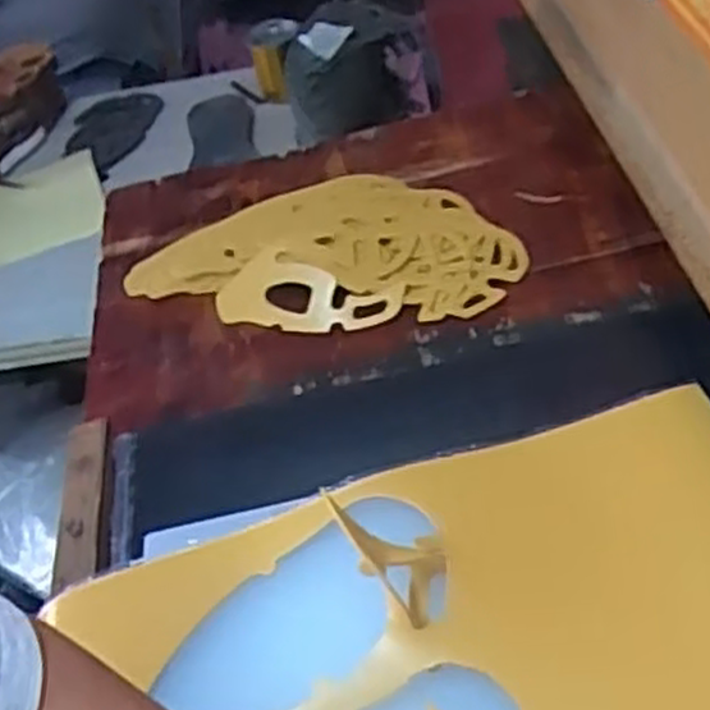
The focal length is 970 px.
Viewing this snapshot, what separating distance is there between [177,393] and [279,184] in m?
0.28

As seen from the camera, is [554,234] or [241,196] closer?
[554,234]

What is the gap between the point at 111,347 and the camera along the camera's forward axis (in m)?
0.89

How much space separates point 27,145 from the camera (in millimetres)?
1423

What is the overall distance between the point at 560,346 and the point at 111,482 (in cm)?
36.1

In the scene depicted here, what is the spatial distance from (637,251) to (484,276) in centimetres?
13.1

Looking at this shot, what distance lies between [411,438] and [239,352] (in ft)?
0.71

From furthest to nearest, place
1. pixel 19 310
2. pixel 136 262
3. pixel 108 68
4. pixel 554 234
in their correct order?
pixel 108 68, pixel 19 310, pixel 136 262, pixel 554 234

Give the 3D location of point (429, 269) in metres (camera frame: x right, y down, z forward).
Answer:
(0.065, -0.074, 0.845)

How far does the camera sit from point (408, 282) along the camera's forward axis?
83.7 cm

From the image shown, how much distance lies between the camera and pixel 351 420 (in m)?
0.75

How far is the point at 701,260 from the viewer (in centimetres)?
66.9

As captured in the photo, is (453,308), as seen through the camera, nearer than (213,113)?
Yes

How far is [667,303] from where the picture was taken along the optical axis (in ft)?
2.49

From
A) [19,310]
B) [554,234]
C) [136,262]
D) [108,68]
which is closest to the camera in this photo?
[554,234]

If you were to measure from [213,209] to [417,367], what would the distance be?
34.1 cm

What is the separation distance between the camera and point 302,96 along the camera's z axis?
1.13 metres

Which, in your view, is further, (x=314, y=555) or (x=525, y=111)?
(x=525, y=111)

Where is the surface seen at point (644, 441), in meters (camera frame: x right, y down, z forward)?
(0.193, 0.058, 0.642)

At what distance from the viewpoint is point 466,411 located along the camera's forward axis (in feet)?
2.34

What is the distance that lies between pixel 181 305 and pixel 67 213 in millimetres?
483

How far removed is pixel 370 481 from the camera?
63.9 centimetres

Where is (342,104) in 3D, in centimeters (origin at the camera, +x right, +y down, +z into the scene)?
(-1.4, -28.1, 109.7)
